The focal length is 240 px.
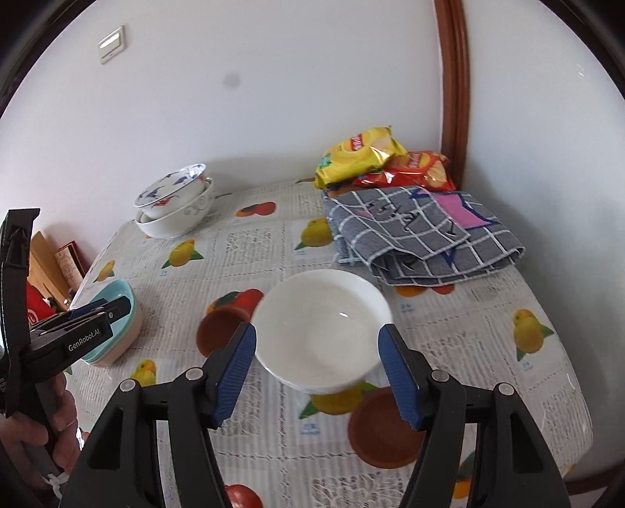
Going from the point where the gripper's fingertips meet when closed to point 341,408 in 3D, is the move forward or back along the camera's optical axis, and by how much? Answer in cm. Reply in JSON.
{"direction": "forward", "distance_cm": 6.6}

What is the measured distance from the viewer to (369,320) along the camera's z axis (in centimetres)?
22.1

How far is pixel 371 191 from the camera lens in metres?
0.375

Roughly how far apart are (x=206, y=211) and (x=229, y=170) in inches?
6.15

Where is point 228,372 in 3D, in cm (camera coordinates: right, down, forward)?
(-3.1, 3.7, 7.5)

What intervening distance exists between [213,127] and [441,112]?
0.570m

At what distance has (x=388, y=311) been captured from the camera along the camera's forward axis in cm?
20.1

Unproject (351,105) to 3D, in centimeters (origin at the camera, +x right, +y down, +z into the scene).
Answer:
(7.9, -37.3, 46.3)

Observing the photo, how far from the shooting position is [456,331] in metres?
0.232

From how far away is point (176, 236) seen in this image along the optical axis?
0.430 metres

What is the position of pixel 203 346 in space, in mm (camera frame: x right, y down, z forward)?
(-123, 86, 229)

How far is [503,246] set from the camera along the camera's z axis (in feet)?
0.832

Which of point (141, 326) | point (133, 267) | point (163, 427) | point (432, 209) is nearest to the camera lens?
point (163, 427)

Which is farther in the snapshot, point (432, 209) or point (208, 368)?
point (432, 209)

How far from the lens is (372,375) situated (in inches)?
8.54

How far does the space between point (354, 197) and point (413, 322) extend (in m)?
0.217

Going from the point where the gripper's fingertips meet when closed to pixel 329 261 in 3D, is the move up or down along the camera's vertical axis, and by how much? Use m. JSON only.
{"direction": "up", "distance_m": 0.044}

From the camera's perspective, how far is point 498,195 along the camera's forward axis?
1.365 feet

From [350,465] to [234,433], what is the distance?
0.370 feet

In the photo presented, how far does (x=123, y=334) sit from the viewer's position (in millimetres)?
234

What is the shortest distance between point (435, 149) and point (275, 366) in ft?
2.126

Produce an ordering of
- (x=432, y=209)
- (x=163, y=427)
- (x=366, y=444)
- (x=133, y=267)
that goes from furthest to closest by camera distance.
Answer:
(x=133, y=267), (x=432, y=209), (x=163, y=427), (x=366, y=444)

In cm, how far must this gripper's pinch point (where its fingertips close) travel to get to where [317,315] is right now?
12.1

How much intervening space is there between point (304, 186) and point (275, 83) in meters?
0.256

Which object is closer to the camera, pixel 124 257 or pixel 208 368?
pixel 208 368

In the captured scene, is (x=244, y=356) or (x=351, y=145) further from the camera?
(x=351, y=145)

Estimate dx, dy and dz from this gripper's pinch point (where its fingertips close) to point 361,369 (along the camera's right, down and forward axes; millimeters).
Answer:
(33, 42, 42)
